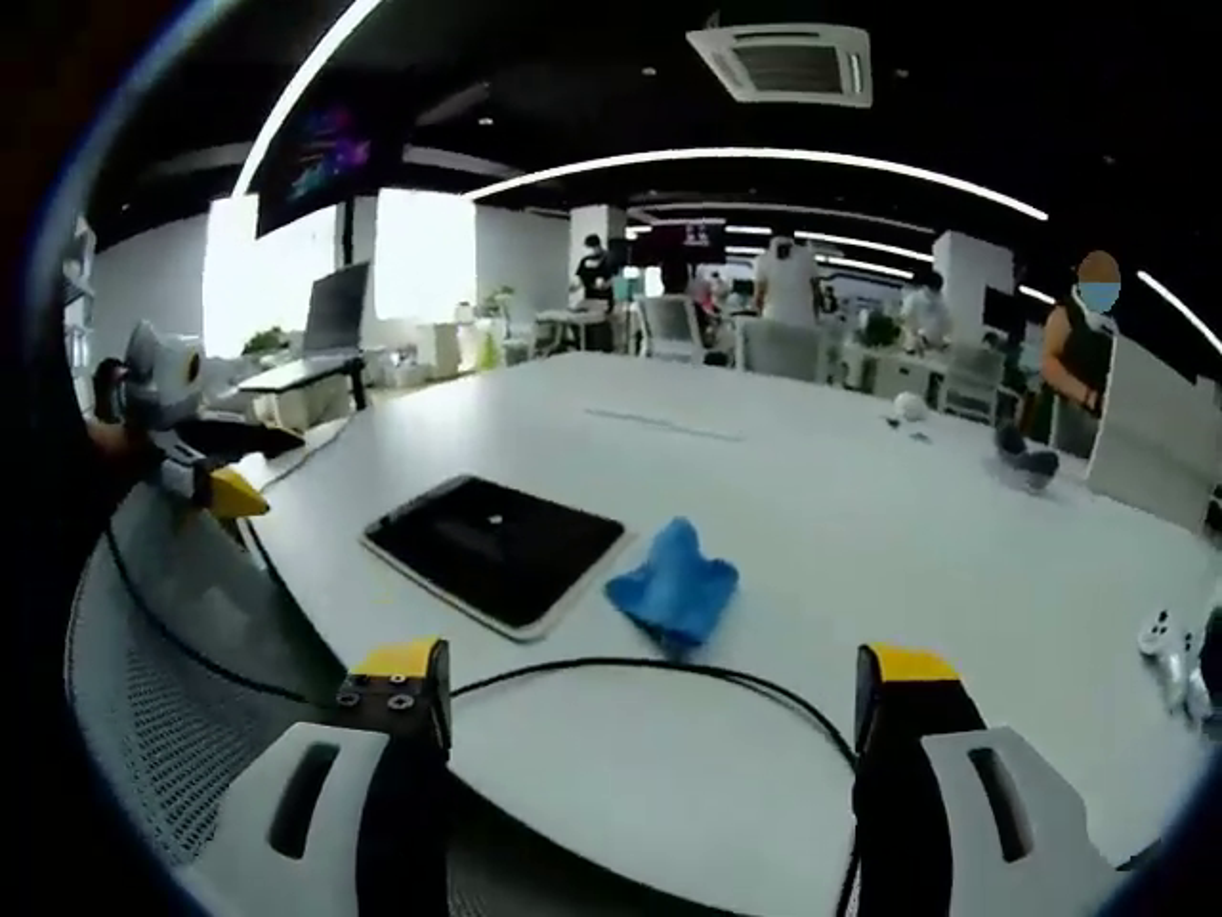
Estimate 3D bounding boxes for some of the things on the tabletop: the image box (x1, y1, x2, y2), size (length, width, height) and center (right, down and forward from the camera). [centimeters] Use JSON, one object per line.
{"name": "blue cloth", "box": [605, 518, 739, 659], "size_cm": [8.6, 8.6, 3.6], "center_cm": [5.2, 9.4, 27.3]}

